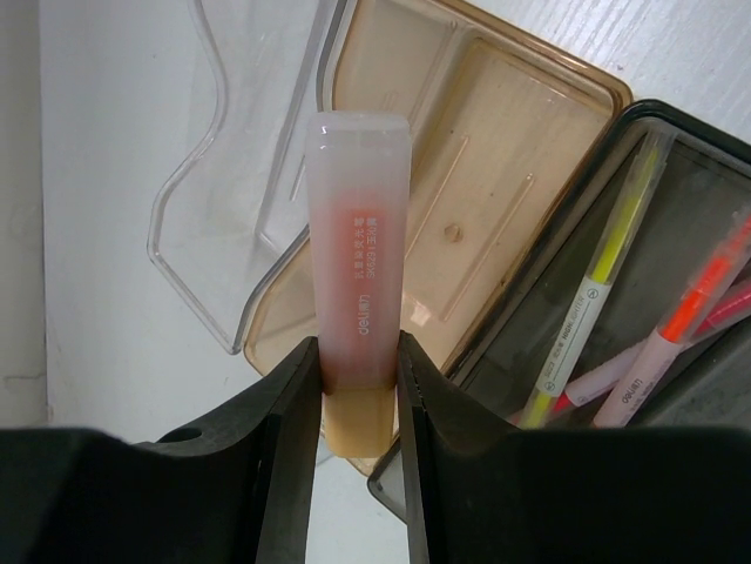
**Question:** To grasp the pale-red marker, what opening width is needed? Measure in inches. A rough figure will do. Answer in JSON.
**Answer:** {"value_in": 1}

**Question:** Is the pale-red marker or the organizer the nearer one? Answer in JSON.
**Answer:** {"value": "pale-red marker"}

